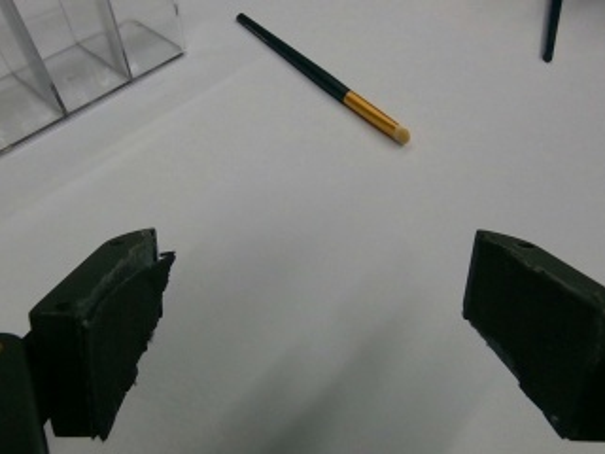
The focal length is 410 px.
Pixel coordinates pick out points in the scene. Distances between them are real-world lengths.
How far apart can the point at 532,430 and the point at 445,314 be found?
4.5 centimetres

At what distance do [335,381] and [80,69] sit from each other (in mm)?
189

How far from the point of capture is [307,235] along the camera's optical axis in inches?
7.00

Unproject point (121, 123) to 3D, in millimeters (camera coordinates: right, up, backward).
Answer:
(-95, 54, -210)

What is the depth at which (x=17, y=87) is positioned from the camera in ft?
0.592

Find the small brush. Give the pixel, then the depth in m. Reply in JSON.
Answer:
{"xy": [322, 78], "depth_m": 0.235}

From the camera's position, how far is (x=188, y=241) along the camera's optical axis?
17.1 centimetres

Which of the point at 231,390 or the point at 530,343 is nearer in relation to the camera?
the point at 530,343

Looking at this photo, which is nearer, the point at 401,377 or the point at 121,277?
the point at 121,277

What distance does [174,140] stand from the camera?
206mm

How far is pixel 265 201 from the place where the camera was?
0.612 feet

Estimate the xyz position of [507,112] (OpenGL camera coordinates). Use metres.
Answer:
(0.115, 0.064, -0.237)

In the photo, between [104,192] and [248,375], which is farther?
[104,192]

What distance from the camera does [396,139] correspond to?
0.212 metres

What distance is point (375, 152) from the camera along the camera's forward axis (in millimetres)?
211

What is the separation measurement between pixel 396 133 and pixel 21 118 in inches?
7.25

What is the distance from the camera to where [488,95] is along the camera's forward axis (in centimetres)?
24.5

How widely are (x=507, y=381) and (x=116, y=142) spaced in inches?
7.85
